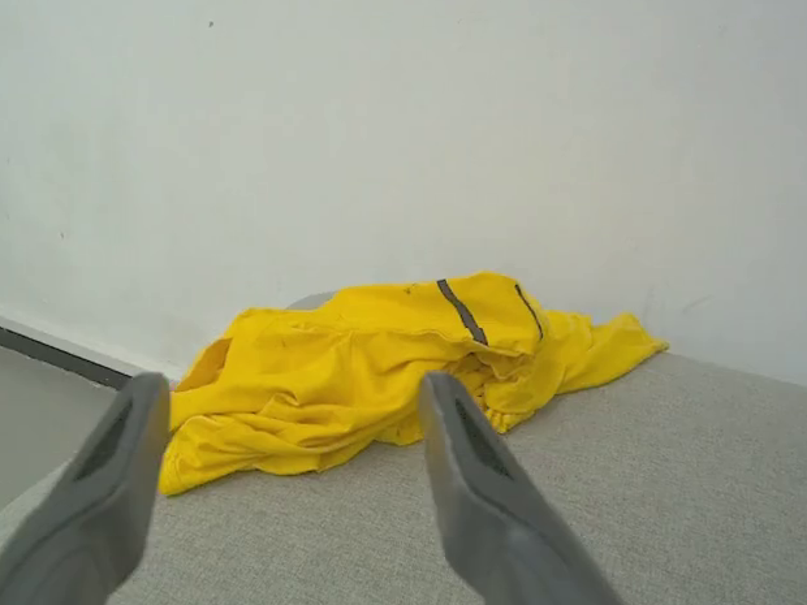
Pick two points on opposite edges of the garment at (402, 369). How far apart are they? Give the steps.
True size ≈ 9.3 cm
Edge pixels: (385, 285), (417, 439)
Size in the image = √((417 - 385)² + (439 - 285)²) = 157 px
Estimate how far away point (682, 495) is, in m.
0.32
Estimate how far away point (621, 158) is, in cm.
58.3
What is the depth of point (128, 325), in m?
1.03
